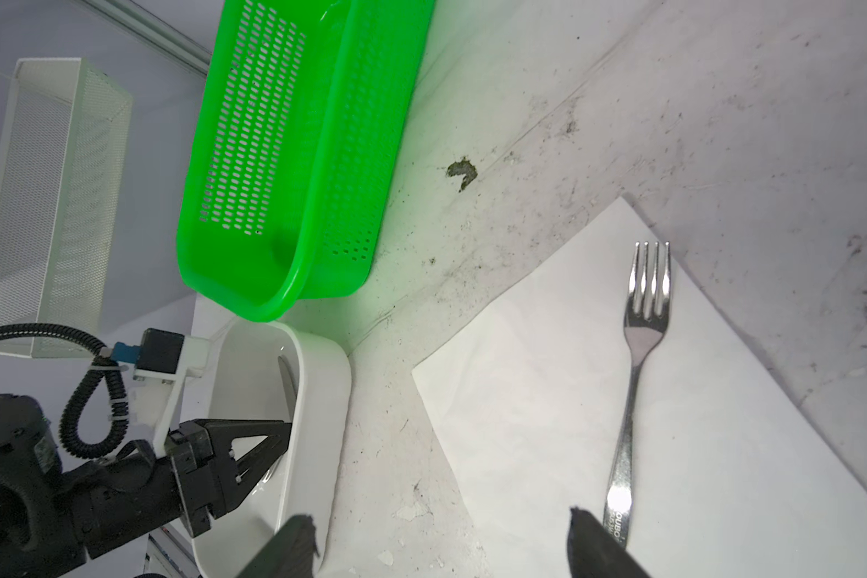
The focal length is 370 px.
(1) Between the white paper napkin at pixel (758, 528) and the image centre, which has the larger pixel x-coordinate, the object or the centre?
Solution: The object
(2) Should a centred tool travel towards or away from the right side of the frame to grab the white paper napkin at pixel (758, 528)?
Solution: Towards
